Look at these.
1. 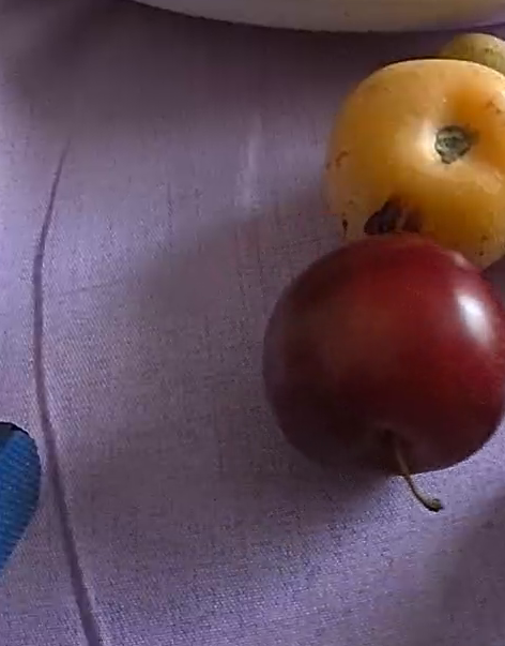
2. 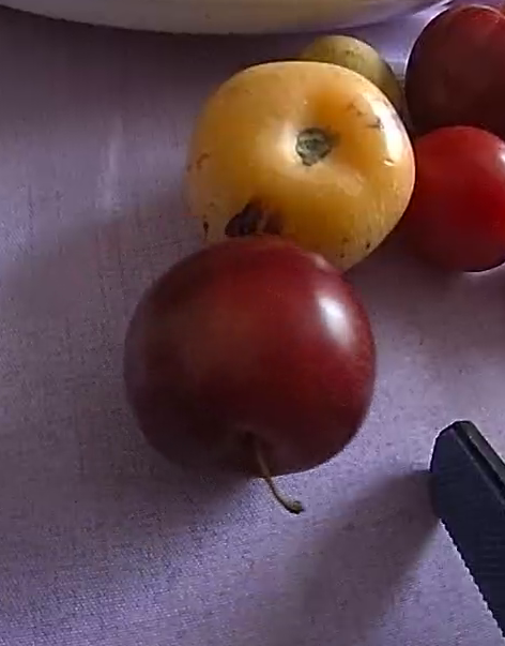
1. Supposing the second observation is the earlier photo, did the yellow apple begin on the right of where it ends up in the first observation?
no
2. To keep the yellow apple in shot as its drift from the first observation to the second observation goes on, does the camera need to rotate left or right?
left
